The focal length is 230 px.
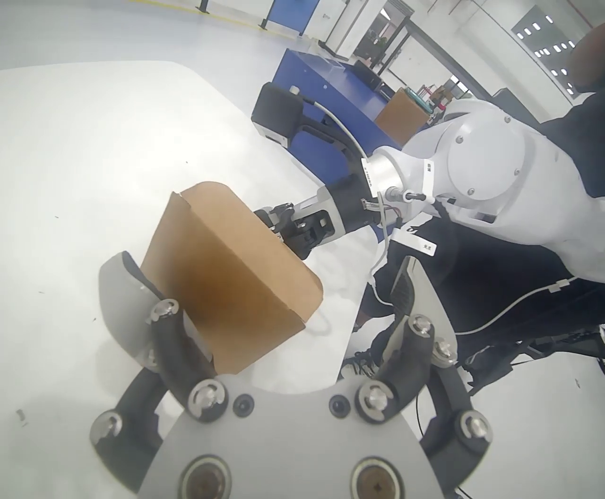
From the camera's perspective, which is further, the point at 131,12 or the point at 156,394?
the point at 131,12

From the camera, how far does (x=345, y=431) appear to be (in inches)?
2.10

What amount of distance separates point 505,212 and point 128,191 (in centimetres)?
41.0

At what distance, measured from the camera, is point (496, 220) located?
0.738 feet

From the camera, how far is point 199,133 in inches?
15.04

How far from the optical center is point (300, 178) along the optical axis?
46.5 centimetres

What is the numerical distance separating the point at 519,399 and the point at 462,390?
10.135ft

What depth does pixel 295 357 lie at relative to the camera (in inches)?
10.01

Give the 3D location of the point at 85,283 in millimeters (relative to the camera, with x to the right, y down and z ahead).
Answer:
(-186, 31, 192)

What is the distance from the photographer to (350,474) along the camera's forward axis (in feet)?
0.15

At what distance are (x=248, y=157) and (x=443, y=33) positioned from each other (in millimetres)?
7879

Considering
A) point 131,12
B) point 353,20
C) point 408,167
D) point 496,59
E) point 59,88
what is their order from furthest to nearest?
point 496,59 → point 353,20 → point 131,12 → point 59,88 → point 408,167

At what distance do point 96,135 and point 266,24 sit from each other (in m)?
4.99

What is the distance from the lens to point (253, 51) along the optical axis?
289.2 cm

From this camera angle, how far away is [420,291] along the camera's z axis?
0.10 m

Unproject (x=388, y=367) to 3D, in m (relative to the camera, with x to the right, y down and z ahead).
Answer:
(0.030, 0.038, 0.072)

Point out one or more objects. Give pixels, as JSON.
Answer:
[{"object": "carton", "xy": [226, 265]}]

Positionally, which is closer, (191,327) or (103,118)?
(191,327)
